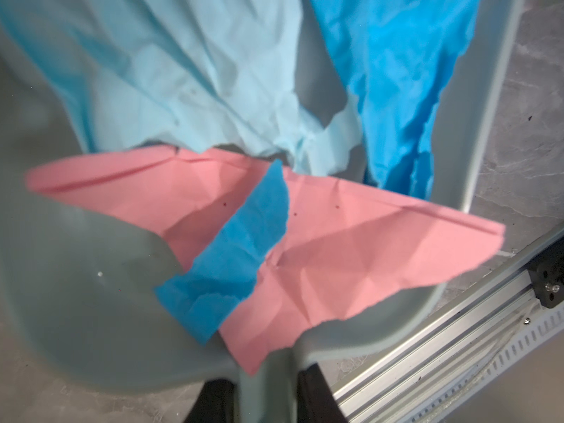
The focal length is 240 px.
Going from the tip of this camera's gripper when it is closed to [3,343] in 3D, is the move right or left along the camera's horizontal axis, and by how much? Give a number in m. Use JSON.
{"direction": "left", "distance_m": 0.244}

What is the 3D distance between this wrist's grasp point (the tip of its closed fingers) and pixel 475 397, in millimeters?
408

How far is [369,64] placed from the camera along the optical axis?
2.43 inches

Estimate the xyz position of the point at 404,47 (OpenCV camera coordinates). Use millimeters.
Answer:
(32, -40, 63)

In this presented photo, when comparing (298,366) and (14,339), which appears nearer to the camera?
(298,366)

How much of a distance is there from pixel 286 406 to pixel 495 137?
339 mm

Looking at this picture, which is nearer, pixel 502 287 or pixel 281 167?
pixel 281 167

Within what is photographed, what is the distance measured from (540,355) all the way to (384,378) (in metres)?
0.24

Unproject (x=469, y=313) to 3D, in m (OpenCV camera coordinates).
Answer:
(0.234, 0.120, 0.318)

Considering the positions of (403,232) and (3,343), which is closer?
(403,232)

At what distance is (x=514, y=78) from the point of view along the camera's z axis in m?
0.27

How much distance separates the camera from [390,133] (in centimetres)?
7.0

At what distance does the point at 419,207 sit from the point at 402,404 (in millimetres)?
361

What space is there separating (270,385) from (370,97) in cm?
8.1

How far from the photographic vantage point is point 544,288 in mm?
330

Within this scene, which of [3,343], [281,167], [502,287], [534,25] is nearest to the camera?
[281,167]

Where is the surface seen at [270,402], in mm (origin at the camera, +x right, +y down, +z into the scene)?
(-3, 50, 68)

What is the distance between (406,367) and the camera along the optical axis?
0.31 meters

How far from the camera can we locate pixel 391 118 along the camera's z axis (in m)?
0.07

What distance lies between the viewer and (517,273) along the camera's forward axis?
1.075 ft

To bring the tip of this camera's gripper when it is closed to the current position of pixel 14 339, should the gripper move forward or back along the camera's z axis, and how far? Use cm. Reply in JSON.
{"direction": "forward", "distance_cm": 10.4}

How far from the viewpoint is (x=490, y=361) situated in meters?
0.34

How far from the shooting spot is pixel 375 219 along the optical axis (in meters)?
0.07

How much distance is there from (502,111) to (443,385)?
31.9cm

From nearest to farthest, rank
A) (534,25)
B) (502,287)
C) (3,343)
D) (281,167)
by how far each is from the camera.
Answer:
(281,167)
(3,343)
(534,25)
(502,287)

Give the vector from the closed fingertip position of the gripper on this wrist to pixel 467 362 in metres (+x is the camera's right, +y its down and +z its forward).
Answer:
(0.249, 0.135, 0.237)
